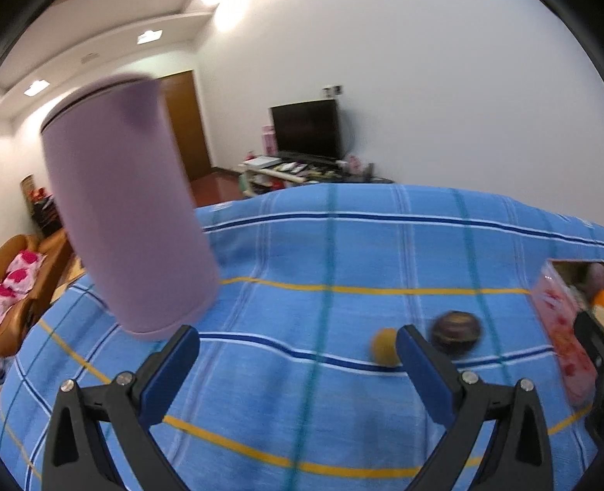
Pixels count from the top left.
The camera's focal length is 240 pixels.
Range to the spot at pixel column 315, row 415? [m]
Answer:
That's 0.119 m.
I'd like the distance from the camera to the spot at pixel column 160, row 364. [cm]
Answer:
That's 6.8 cm.
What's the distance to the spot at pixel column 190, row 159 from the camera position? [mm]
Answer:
Approximately 3673 mm.
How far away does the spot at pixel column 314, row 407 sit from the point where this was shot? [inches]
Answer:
Its depth is about 4.9 in.
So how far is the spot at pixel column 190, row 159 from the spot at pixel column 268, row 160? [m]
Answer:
About 2.429 m.
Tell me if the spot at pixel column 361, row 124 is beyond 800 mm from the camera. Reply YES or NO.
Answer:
YES
